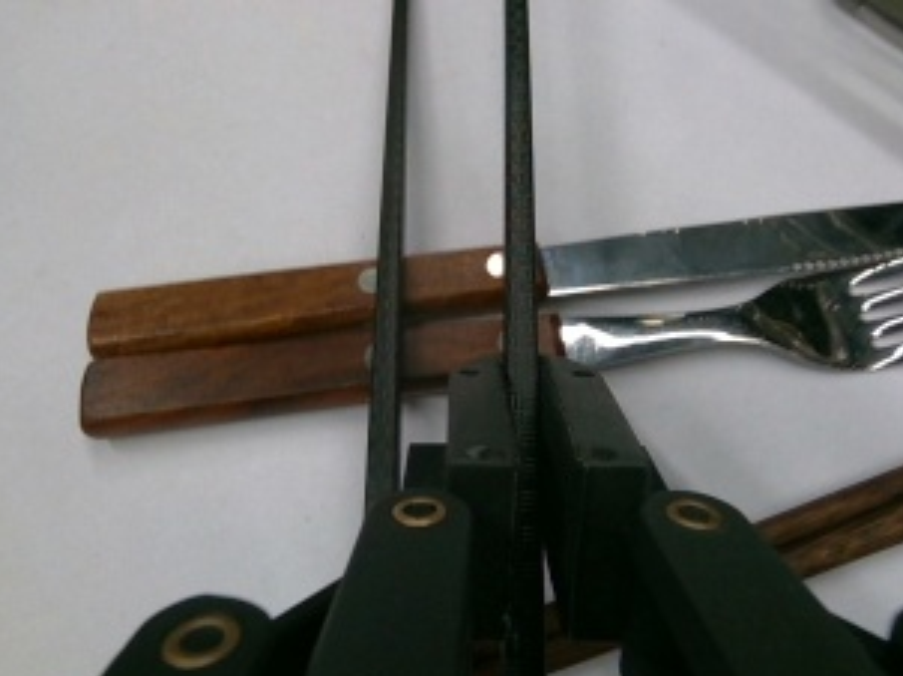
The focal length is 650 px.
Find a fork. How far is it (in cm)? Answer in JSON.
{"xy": [865, 318], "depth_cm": 13.2}
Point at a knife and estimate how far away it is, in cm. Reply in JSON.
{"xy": [228, 309], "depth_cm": 13.4}
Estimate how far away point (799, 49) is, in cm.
17.2
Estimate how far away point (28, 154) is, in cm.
17.1
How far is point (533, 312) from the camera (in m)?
0.11
